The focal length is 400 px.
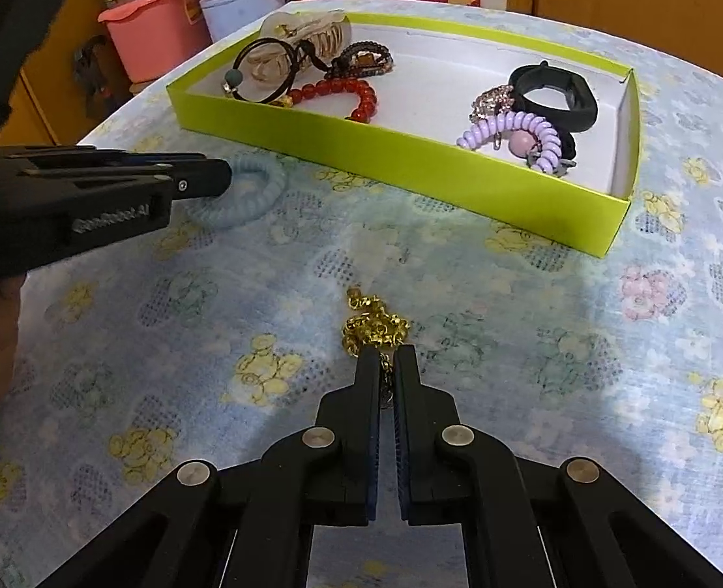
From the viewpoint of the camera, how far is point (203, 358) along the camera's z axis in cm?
14.3

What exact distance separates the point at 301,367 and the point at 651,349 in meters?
0.130

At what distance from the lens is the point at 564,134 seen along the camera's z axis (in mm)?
169

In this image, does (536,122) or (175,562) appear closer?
(175,562)

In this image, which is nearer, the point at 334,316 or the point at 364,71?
the point at 334,316

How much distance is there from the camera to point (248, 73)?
0.808ft

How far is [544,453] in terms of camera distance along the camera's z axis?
0.361ft

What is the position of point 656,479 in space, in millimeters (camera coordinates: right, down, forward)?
(95, 65, 95)

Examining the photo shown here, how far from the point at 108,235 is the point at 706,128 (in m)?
0.361

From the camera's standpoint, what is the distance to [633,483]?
97 millimetres

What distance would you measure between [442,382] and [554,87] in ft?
0.709

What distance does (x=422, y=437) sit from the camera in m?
0.082

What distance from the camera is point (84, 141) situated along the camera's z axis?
0.880 feet

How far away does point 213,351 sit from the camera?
14.4 centimetres

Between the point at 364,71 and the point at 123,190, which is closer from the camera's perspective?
the point at 123,190

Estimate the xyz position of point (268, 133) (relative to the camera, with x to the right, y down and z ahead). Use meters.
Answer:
(-0.051, -0.085, 0.200)

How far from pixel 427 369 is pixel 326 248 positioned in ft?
0.220
